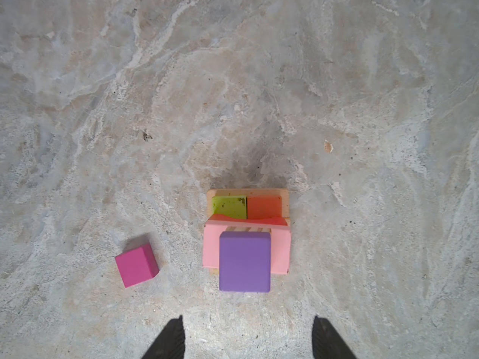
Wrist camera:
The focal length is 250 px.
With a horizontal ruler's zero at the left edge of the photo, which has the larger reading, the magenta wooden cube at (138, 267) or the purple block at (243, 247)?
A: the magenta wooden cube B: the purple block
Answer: B
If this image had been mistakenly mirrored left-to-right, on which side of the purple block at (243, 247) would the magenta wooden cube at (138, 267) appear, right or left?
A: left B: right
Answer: B
